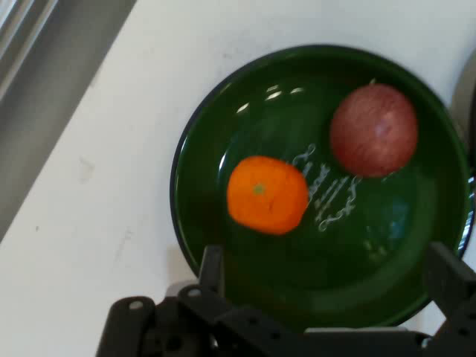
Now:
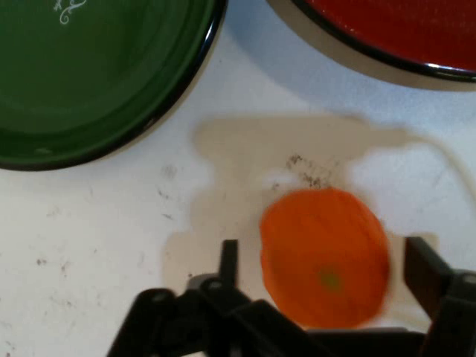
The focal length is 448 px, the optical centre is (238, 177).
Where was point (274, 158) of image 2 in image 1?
out of view
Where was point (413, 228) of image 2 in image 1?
out of view
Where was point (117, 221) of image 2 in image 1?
out of view
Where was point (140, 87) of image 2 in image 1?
[390, 284]
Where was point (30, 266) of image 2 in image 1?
out of view
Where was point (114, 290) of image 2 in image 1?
out of view
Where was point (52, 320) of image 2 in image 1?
out of view
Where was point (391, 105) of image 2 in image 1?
out of view
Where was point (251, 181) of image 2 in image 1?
out of view
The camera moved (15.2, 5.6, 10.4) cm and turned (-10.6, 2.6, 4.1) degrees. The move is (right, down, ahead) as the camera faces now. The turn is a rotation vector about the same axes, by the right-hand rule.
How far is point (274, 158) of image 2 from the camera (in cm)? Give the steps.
In image 1: out of view, so can't triangulate
Depth ≈ 24.4 cm
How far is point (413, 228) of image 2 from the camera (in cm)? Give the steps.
In image 1: out of view, so can't triangulate
Depth ≈ 23.3 cm
